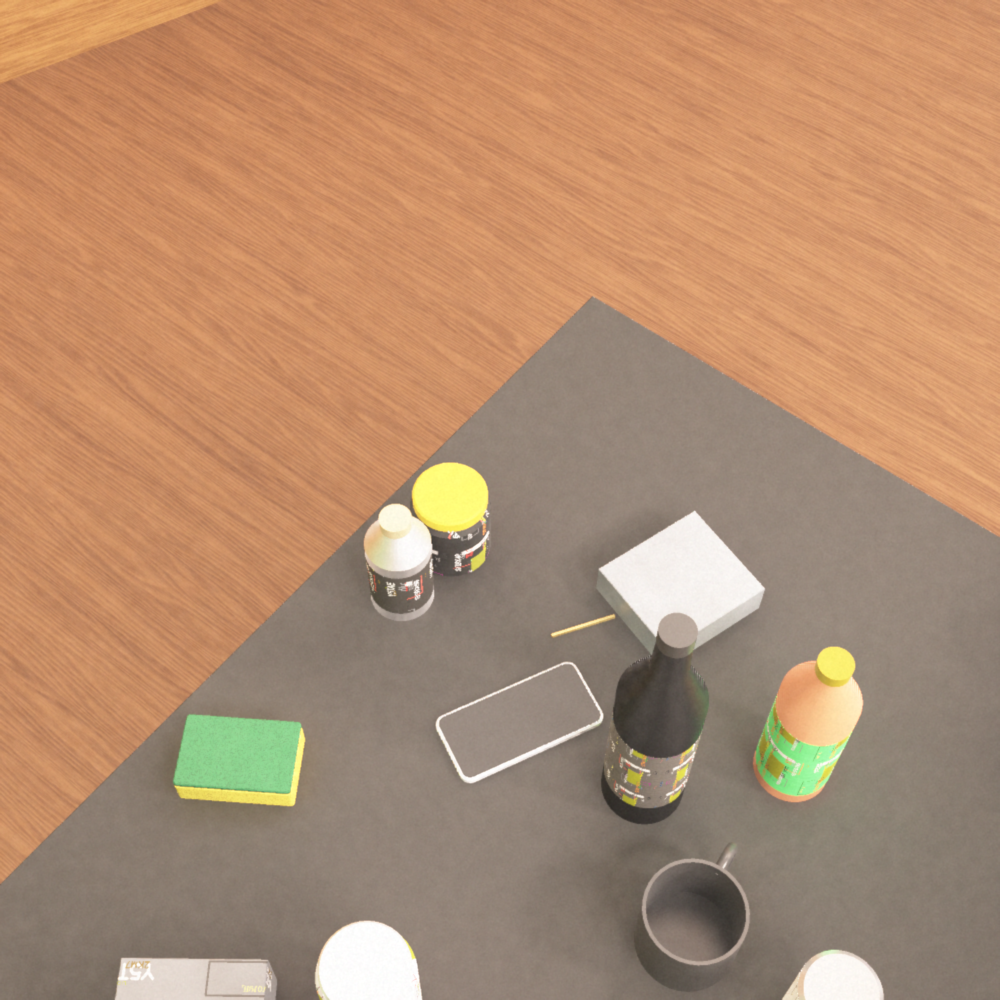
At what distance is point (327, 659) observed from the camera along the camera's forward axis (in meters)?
1.40

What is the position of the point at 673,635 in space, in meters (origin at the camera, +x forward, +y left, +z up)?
(1.081, -0.129, -0.101)

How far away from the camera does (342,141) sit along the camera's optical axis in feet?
9.93

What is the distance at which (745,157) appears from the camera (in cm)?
300.9

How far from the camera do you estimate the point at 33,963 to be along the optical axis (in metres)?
1.24

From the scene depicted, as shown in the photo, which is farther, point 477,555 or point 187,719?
point 477,555

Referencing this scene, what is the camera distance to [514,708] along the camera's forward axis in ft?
4.49

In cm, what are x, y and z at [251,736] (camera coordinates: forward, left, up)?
(132.2, 22.7, -21.6)

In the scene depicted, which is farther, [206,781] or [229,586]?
[229,586]

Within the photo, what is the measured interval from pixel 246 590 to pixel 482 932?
1264mm

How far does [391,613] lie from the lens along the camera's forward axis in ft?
4.65

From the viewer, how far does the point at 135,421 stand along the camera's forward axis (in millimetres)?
2626

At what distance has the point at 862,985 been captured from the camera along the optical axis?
111.7cm

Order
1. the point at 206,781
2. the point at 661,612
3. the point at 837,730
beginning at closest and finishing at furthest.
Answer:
the point at 837,730 → the point at 206,781 → the point at 661,612

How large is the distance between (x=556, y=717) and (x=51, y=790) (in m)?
1.17

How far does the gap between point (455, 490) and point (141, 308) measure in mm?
1561

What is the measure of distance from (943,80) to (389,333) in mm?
1373
